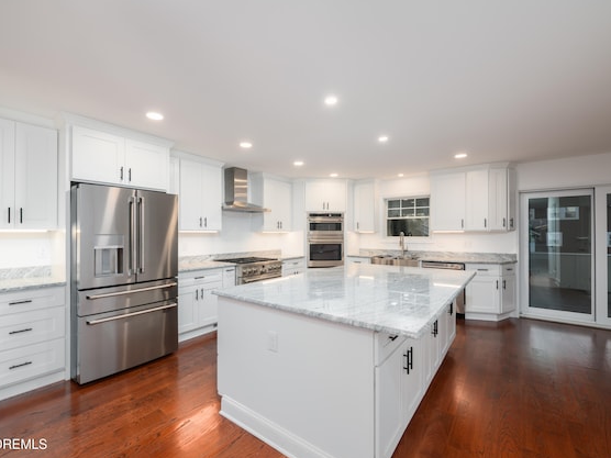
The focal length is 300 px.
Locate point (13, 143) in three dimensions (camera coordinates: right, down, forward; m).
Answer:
(-2.65, -0.78, 2.59)

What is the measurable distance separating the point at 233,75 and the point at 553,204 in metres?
5.24

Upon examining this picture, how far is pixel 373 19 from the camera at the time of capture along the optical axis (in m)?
1.59

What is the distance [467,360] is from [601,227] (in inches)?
125

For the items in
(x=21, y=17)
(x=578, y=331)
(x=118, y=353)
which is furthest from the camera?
(x=578, y=331)

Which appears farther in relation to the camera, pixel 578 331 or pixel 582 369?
pixel 578 331

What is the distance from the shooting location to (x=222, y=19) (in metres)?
1.55

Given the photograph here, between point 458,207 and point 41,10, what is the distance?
17.7 feet

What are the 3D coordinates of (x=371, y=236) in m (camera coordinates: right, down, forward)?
(1.36, 0.16, 6.35)

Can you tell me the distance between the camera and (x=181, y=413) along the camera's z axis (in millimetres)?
2192

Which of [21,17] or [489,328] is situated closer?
[21,17]

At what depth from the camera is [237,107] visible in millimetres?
2622

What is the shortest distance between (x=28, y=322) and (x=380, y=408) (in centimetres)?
287

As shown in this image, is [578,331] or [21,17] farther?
[578,331]

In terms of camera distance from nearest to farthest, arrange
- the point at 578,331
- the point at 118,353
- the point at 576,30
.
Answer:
1. the point at 576,30
2. the point at 118,353
3. the point at 578,331

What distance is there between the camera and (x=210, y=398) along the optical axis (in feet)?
7.88

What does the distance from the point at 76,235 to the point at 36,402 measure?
54.1 inches

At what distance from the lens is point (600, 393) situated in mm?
2632

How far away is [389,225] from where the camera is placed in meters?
6.21

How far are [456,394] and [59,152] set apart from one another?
422cm

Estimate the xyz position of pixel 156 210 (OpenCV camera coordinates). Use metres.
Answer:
(-1.59, -0.20, 3.10)

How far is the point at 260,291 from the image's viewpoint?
2.21 m

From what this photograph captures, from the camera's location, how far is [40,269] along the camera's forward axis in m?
2.89
